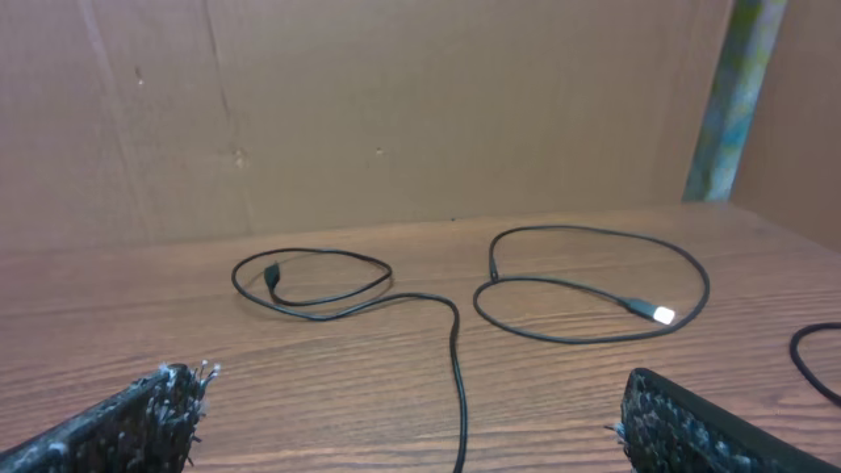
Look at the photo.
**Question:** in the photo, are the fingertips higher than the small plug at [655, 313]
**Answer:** No.

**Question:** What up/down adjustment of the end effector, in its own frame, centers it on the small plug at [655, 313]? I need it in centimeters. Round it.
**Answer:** Down 17 centimeters.

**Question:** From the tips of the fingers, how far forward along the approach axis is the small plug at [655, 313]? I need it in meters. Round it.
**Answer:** ~0.27 meters.

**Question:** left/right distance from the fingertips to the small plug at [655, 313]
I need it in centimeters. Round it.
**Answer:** Right 23 centimeters.

